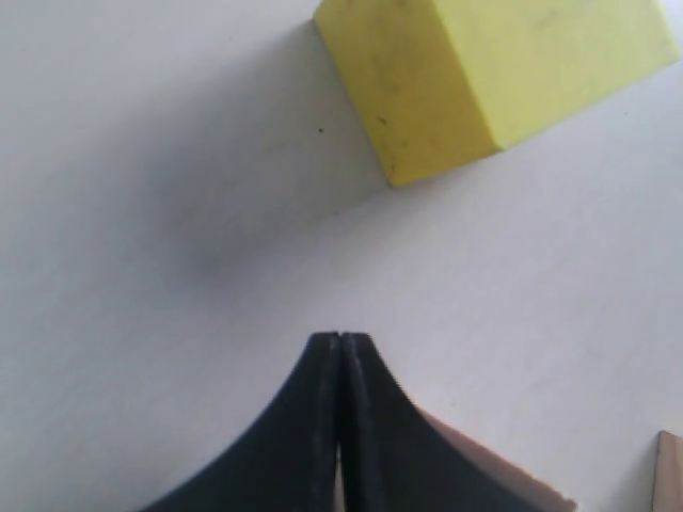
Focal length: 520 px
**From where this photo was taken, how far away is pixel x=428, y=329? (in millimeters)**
171 mm

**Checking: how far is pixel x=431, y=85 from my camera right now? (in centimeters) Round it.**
12 cm

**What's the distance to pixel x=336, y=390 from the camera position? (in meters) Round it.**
0.09 m

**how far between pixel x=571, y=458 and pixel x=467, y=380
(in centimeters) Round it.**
5 cm

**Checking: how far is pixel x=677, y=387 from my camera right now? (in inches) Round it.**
8 in

